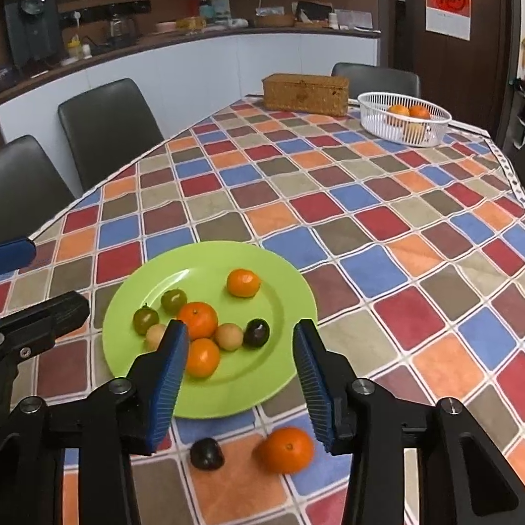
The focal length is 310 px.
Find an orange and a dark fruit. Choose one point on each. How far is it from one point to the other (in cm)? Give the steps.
Orange: at (200, 320), depth ≈ 28.4 cm
Dark fruit: at (206, 452), depth ≈ 19.8 cm
Difference across the image ≈ 8.8 cm
Depth difference = 28.4 − 19.8 = 8.6 cm
Distance = √(difference across the image² + depth difference²) = √(8.8² + 8.6²) = 12.3 cm
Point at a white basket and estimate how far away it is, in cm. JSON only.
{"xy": [413, 131], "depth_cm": 62.4}
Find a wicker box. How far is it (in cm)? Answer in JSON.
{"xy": [324, 95], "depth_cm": 79.7}
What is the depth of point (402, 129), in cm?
62.5
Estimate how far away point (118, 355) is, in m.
0.274
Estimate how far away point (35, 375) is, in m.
0.270
